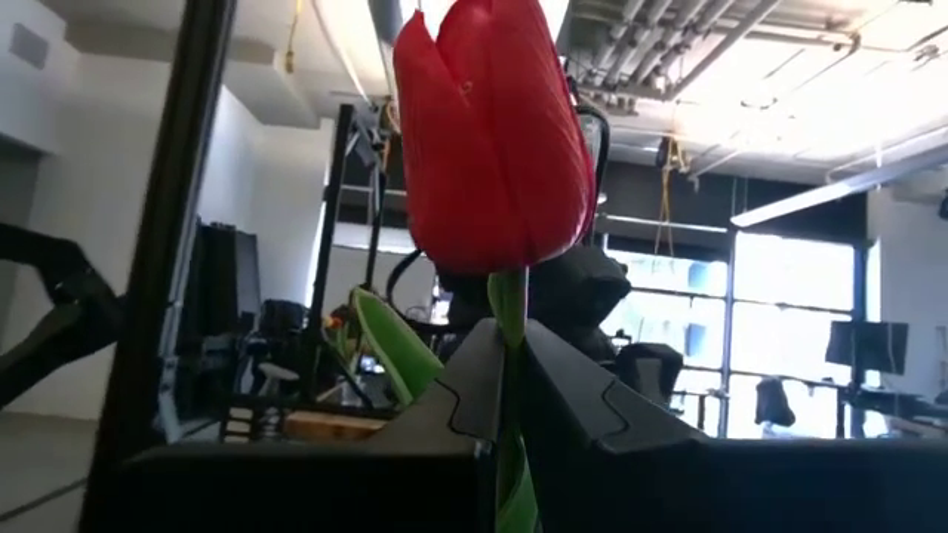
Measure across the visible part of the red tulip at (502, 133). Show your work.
Real size ~ 3.3 cm
Edge pixels: (403, 143), (578, 126)
Size in pixels = sqrt((578 - 403)**2 + (143 - 126)**2) = 176 px
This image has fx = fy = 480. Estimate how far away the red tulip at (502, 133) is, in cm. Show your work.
Depth = focal length * real size / size in pixels = 480 * 3.3 / 176 = 9.0 cm
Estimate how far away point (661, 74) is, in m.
3.304
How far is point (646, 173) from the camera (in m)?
4.880
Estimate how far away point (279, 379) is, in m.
1.768
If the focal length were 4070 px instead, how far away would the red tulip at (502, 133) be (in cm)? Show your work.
Depth = focal length * real size / size in pixels = 4070 * 3.3 / 176 = 76.3 cm
